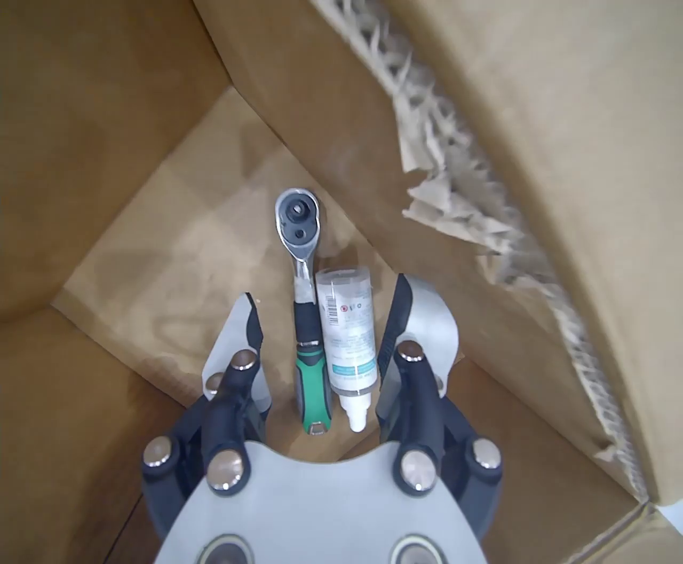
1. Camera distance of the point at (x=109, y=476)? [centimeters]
about 15.0 centimeters
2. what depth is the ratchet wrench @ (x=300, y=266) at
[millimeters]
about 190 millimeters
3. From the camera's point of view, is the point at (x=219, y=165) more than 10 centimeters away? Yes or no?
yes
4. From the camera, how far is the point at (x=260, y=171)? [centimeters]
about 18.7 centimeters
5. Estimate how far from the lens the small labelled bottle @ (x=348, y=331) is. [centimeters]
about 18.4 centimeters
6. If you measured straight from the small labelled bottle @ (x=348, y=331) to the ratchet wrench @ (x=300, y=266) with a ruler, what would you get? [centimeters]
about 5.8 centimeters
